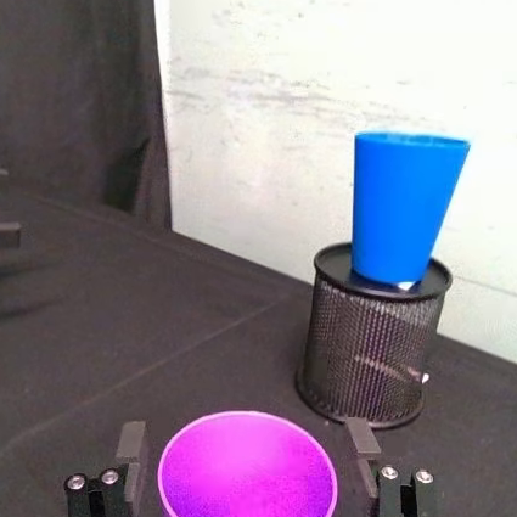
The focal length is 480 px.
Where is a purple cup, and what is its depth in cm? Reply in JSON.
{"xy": [239, 470], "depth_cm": 20.3}
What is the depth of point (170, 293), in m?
0.479
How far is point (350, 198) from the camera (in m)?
0.755
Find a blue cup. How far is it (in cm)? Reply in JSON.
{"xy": [406, 174], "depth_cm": 25.4}
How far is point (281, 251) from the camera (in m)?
0.897
